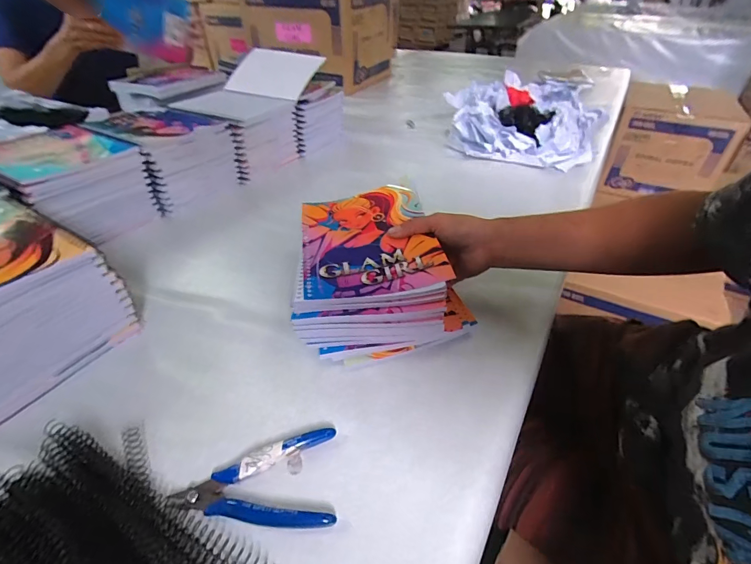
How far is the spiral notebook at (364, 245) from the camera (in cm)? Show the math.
Endpoints: (300, 272), (454, 272)
Actual span ≈ 17.3 cm
Span in the image = 454 - 300 = 154 px
Focal length ≈ 370 px
Distance = focal length · actual span / span in the image = 370 · 17.3 / 154 = 41.6 cm
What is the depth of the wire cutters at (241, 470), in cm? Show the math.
Endpoints: (168, 499), (336, 429)
Actual span ≈ 13.4 cm
Span in the image = √((336 - 168)² + (499 - 429)²) = 182 px
Distance = focal length · actual span / span in the image = 370 · 13.4 / 182 = 27.2 cm
